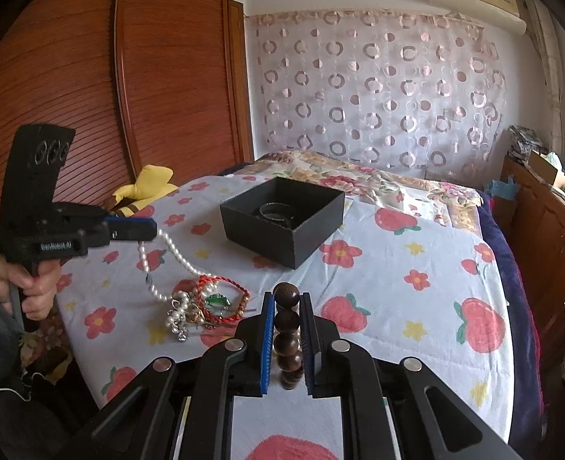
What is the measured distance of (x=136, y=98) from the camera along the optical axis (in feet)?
2.32

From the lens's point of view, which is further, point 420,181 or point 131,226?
point 420,181

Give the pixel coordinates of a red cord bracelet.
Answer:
(227, 290)

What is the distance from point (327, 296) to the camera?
0.24 metres

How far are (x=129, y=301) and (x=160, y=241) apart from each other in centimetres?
12.8

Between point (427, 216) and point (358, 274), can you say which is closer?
point (358, 274)

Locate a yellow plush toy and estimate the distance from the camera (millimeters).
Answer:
[148,188], 700 millimeters

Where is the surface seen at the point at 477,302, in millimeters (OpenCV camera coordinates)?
(239, 84, 200)

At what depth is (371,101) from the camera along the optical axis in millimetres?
1657

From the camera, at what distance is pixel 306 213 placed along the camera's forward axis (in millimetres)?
369

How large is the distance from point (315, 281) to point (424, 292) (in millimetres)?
133

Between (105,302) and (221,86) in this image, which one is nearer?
(105,302)

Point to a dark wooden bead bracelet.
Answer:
[287,328]

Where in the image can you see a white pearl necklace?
[174, 252]

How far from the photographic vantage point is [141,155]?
82.7 centimetres

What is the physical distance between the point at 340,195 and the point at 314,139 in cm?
197.3

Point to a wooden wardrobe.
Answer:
(80, 81)

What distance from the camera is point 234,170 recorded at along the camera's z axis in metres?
1.31

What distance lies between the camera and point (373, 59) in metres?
1.44

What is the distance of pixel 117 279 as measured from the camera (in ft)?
0.90

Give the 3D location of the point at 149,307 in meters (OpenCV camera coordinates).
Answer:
(-0.160, 0.090, 0.235)

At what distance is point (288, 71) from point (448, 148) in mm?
1570
